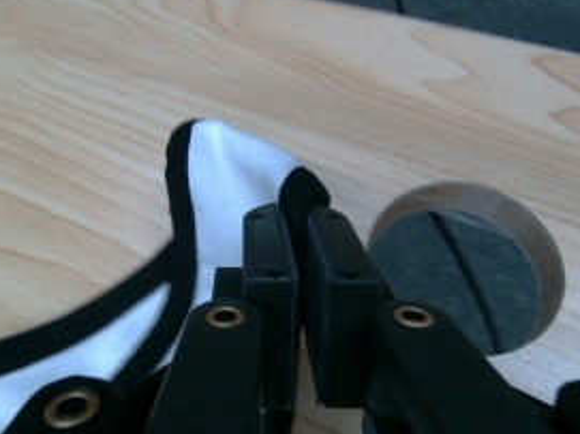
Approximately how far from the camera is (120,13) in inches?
7.52

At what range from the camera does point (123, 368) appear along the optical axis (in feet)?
0.345

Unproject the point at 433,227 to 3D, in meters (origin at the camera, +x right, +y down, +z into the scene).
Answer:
(0.041, 0.003, 0.140)

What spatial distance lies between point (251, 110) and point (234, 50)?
0.031 metres

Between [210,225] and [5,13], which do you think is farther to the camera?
[5,13]

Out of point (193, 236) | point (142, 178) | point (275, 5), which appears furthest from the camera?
point (275, 5)

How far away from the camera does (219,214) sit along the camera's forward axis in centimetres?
13.1

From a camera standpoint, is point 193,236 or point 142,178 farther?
point 142,178

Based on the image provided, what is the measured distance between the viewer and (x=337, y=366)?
0.079m

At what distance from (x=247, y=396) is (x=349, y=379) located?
2.9 cm

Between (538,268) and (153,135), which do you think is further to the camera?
(153,135)

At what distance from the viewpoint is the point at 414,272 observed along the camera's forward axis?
0.129 m

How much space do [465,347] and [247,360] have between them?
31 mm

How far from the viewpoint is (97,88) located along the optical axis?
0.565 ft

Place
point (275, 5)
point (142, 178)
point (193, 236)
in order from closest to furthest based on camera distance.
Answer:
point (193, 236), point (142, 178), point (275, 5)

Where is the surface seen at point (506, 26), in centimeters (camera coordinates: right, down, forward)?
(49.7, -44.2, 111.7)

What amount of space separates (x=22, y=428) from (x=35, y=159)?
13.1 centimetres

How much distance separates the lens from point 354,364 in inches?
3.13

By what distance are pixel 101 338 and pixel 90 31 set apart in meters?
0.138

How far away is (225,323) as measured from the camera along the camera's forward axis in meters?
0.069

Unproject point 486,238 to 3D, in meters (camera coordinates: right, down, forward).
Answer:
(0.055, 0.006, 0.136)

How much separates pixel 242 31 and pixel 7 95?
9.8 cm

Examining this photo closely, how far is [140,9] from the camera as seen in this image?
0.191 m
